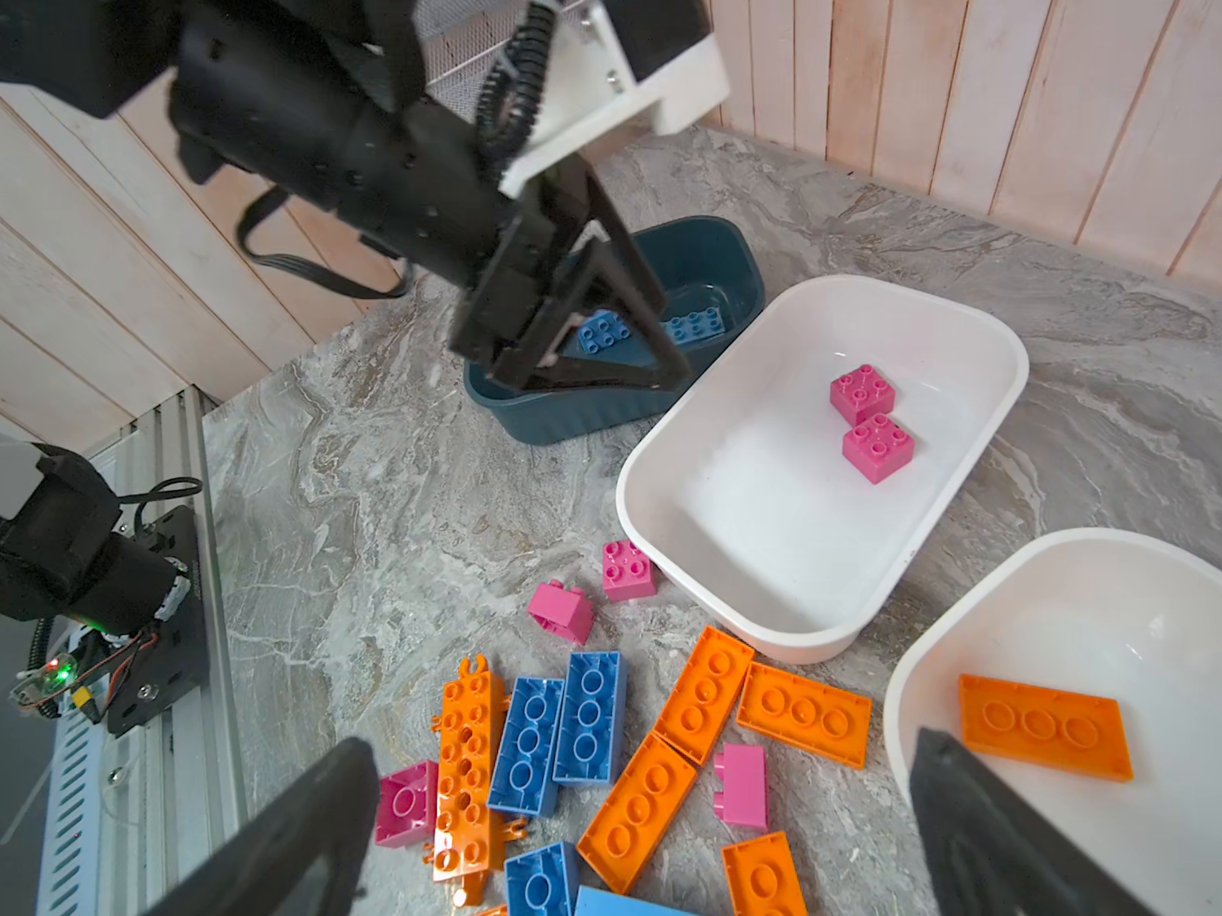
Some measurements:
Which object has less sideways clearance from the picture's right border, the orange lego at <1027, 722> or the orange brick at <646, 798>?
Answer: the orange lego
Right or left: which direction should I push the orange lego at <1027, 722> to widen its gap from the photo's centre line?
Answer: right
